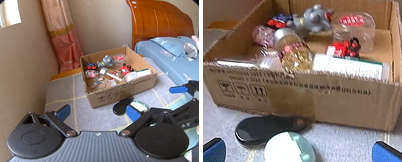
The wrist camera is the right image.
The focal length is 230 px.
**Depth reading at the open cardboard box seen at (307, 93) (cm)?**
roughly 25.0cm

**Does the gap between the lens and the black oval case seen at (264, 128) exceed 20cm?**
yes

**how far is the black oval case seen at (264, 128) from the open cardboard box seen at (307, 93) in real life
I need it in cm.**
roughly 6.9cm

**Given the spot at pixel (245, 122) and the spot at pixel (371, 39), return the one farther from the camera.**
the spot at pixel (371, 39)

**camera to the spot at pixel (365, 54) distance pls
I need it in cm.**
roughly 36.5cm

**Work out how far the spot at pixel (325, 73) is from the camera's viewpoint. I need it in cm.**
roughly 22.6cm

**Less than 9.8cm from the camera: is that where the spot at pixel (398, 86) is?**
no

